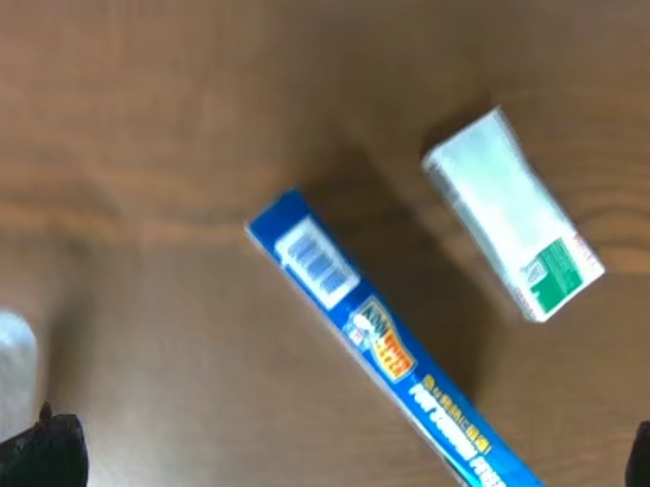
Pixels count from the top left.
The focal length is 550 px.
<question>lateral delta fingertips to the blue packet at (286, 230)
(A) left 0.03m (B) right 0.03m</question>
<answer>A</answer>
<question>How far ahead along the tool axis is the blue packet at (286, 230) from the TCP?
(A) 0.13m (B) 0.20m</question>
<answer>A</answer>
